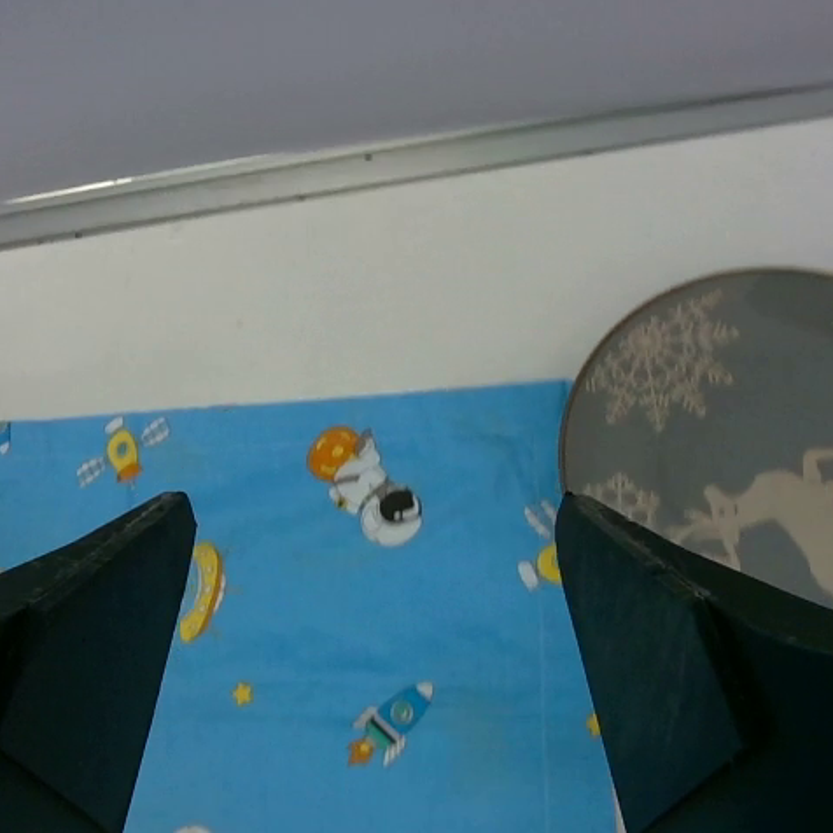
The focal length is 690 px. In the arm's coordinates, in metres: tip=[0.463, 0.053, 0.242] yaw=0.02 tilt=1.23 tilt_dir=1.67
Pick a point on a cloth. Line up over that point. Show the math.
Cloth: pixel (373, 671)
Where the gripper would land: (478, 606)
Error right in the picture ≈ -0.058 m
Error up in the picture ≈ -0.032 m
Picture right, in the arm's axes = (cos(yaw), sin(yaw)) = (cos(0.02), sin(0.02)) = (1.000, 0.020)
Picture up, in the arm's axes = (-sin(yaw), cos(yaw)) = (-0.020, 1.000)
Move = error right · picture right + error up · picture up = -0.058 · (1.000, 0.020) + (-0.032) · (-0.020, 1.000) = (-0.057, -0.033) m
Goal = tip + move = (0.463, 0.053) + (-0.057, -0.033) = (0.406, 0.020) m
Length of the move = √((-0.057)² + (-0.033)²) = 0.066 m
Lined up before the move (within 0.02 m)? 0.066 ≥ 0.02, so no
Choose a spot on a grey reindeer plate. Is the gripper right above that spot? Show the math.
Grey reindeer plate: pixel (751, 417)
Where the gripper would land: (478, 606)
Error right in the picture ≈ 0.148 m
Error up in the picture ≈ 0.091 m
Picture right, in the arm's axes = (cos(yaw), sin(yaw)) = (cos(0.02), sin(0.02)) = (1.000, 0.020)
Picture up, in the arm's axes = (-sin(yaw), cos(yaw)) = (-0.020, 1.000)
Move = error right · picture right + error up · picture up = 0.148 · (1.000, 0.020) + 0.091 · (-0.020, 1.000) = (0.146, 0.094) m
Goal = tip + move = (0.463, 0.053) + (0.146, 0.094) = (0.609, 0.147) m
Length of the move = √(0.146² + 0.094²) = 0.174 m
Lined up (within 0.02 m)? 0.174 ≥ 0.02, so no
